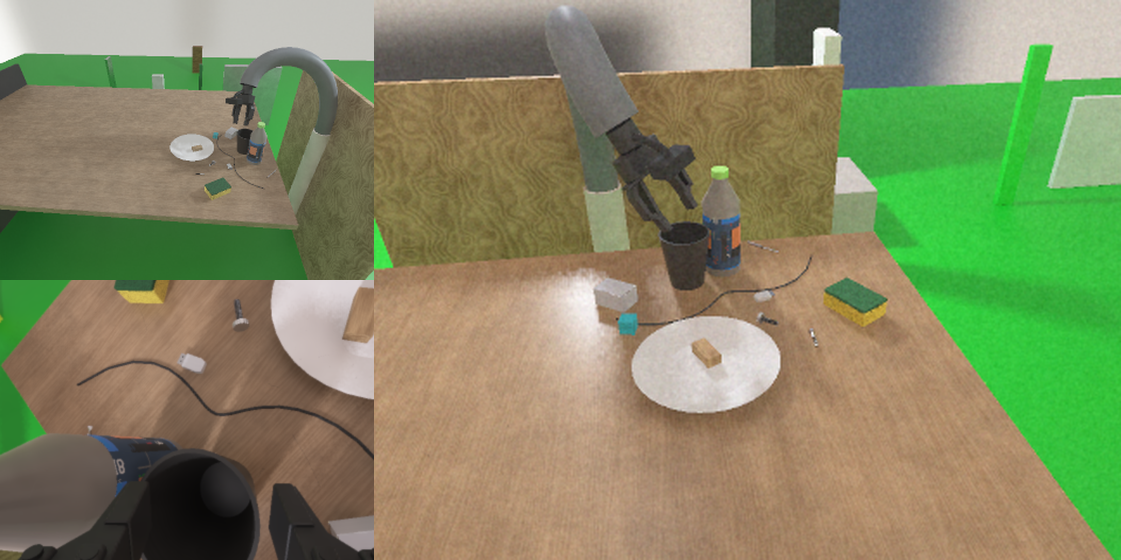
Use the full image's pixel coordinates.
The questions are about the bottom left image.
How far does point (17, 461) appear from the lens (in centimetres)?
12.3

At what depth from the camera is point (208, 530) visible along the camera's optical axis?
0.208 m

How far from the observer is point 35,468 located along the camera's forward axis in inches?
4.85

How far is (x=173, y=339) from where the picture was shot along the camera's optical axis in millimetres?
286

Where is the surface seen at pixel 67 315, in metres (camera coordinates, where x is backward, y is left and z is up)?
(-0.367, 0.185, 0.168)

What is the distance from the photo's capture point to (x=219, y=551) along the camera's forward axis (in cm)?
17.4

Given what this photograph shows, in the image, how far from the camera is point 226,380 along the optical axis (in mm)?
251

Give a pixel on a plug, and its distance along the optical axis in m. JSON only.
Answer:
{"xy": [192, 363], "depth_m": 0.261}

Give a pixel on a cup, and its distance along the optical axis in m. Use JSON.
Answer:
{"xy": [200, 521], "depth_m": 0.216}

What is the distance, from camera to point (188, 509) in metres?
0.218

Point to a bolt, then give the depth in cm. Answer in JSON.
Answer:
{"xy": [240, 323], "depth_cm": 23.2}

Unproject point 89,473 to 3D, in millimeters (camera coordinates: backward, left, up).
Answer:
(-135, 53, -29)

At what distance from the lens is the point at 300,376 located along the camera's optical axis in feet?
0.716

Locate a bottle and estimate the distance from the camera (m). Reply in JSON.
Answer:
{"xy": [45, 489], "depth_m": 0.121}

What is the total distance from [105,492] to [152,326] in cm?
23.4

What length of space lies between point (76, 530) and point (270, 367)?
0.713 feet
